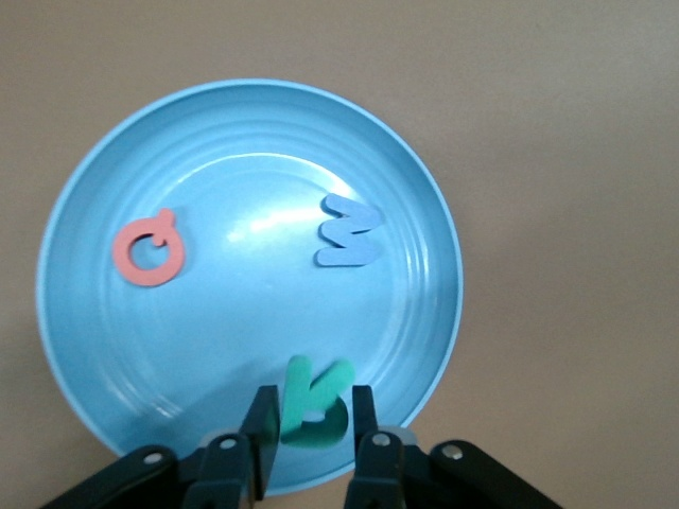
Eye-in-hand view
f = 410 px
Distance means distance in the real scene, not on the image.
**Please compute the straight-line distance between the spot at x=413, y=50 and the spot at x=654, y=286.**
About 22.1 centimetres.

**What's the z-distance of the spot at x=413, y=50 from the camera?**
About 23.6 centimetres.

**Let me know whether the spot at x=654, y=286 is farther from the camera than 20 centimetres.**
Yes.

